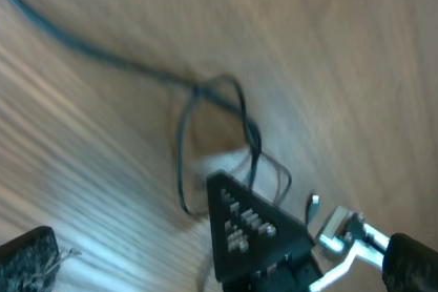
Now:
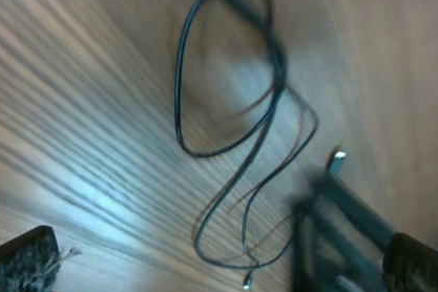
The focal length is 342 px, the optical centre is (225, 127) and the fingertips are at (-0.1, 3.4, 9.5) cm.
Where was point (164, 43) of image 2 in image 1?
[164, 134]
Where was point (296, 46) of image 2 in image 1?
[266, 122]
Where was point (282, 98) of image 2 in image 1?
[259, 160]
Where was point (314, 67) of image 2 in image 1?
[282, 134]
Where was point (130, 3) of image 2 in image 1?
[138, 110]
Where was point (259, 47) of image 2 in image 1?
[238, 128]
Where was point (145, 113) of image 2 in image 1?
[153, 187]
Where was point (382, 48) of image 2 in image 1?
[334, 111]
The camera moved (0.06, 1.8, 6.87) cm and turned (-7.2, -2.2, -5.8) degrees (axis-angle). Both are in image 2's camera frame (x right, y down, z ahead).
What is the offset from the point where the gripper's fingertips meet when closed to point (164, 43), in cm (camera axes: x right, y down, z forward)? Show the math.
In image 1: (164, 134)
Lens distortion: small
Without the rotation = (164, 134) rotated by (7.2, 2.2, 5.8) degrees = (179, 85)
Disparity in y = 85 - 43 = 42 px
Pixels from centre = 85 - 127 = -42 px
Depth = (focal length * move down - pixels from centre * move ahead) / disparity = (342 * 1.8 - (-42) * 6.87) / 42 = (615.6 - (-288.54)) / 42 = 904.14 / 42 = 21.5 cm
Right of the camera = (x - centre x) * depth / focal length = (164 - 225) * 21.5 / 342 = -3.8 cm
Down from the camera = (y - centre y) * depth / focal length = (43 - 127) * 21.5 / 342 = -5.3 cm
Offset = (right, down, depth) - fingertips = (-3.8, -5.3, 21.5) - (-0.1, 3.4, 9.5) = (-3.7, -8.7, 12.0) cm
Is that point where the fingertips would close? no
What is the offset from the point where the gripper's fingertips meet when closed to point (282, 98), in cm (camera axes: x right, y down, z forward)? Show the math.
In image 1: (259, 160)
Lens distortion: small
Without the rotation = (259, 160) rotated by (7.2, 2.2, 5.8) degrees = (271, 121)
Disparity in y = 121 - 98 = 23 px
Pixels from centre = 121 - 127 = -6 px
Depth = (focal length * move down - pixels from centre * move ahead) / disparity = (342 * 1.8 - (-6) * 6.87) / 23 = (615.6 - (-41.22)) / 23 = 656.82 / 23 = 28.6 cm
Right of the camera = (x - centre x) * depth / focal length = (282 - 225) * 28.6 / 342 = 4.8 cm
Down from the camera = (y - centre y) * depth / focal length = (98 - 127) * 28.6 / 342 = -2.4 cm
Offset = (right, down, depth) - fingertips = (4.8, -2.4, 28.6) - (-0.1, 3.4, 9.5) = (4.9, -5.8, 19.1) cm
Is that point where the fingertips would close? no
